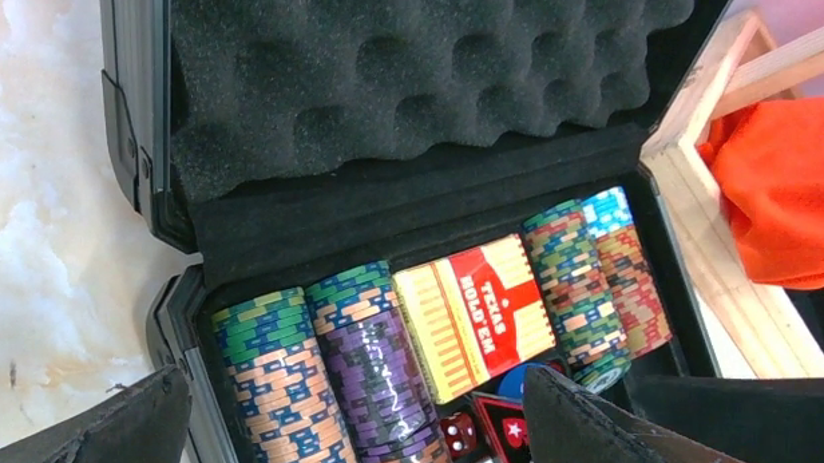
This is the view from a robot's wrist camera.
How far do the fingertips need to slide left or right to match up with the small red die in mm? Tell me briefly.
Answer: From here, 49 millimetres to the right.
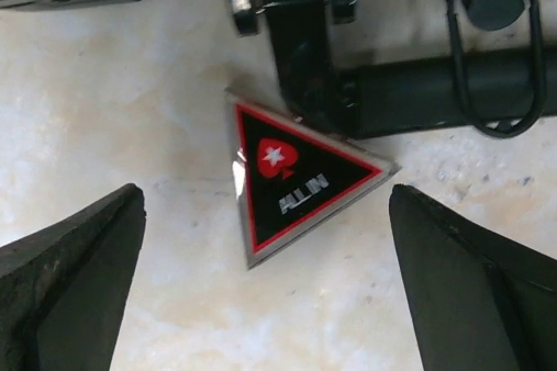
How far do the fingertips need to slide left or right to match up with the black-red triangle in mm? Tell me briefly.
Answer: From here, 8 millimetres to the right.
